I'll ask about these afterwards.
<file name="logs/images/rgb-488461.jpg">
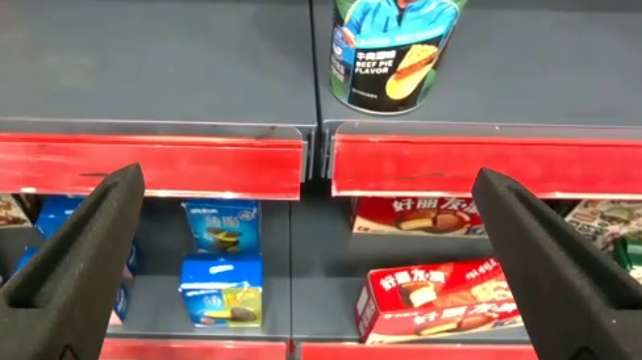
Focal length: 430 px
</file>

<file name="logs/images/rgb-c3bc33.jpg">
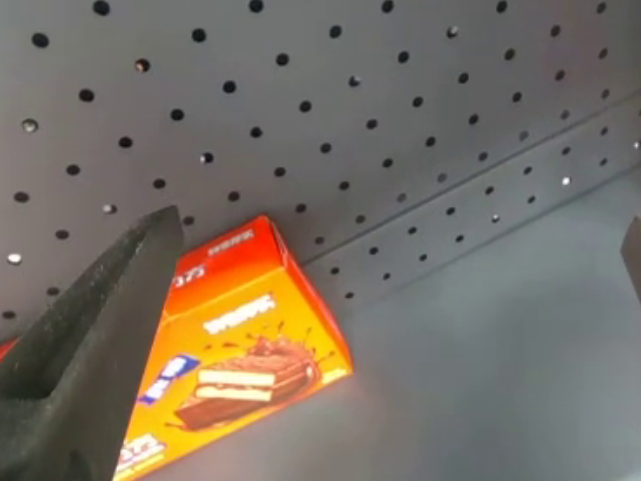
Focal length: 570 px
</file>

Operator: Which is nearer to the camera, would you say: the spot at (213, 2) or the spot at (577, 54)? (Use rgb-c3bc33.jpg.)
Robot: spot at (213, 2)
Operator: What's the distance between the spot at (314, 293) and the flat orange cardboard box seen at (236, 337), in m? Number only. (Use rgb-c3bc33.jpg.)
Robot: 0.049
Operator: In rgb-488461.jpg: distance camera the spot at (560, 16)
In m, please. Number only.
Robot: 0.354
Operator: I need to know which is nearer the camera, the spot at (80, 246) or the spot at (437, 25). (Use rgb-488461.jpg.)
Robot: spot at (80, 246)
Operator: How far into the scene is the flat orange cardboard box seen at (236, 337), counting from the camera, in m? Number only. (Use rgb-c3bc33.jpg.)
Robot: 0.272
